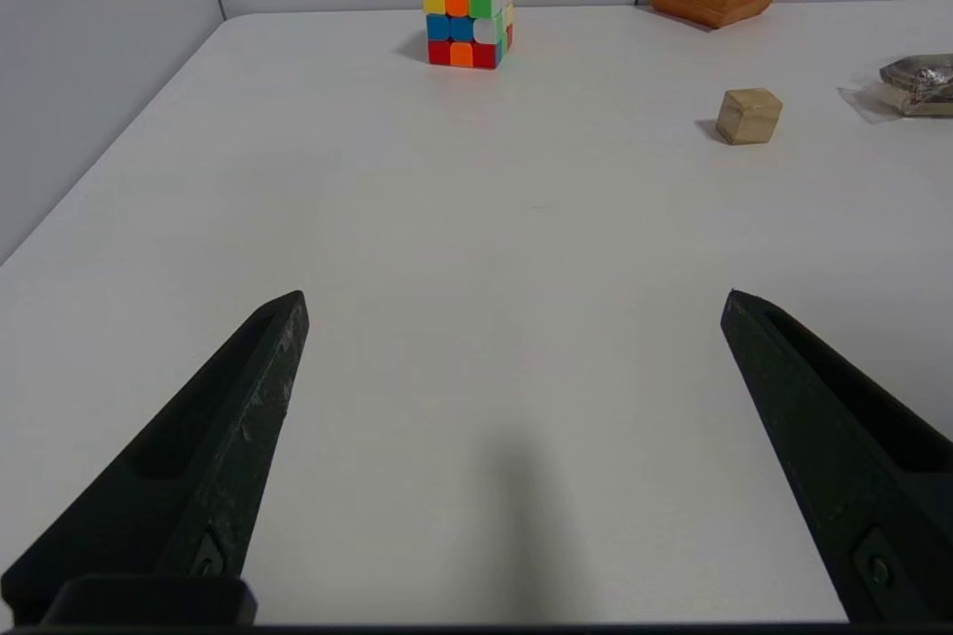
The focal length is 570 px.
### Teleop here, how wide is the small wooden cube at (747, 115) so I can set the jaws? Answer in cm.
3.7

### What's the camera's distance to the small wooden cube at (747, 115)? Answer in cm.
35.5

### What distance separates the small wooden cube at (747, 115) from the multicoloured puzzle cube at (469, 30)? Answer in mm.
224

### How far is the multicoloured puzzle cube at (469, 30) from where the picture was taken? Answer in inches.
17.7

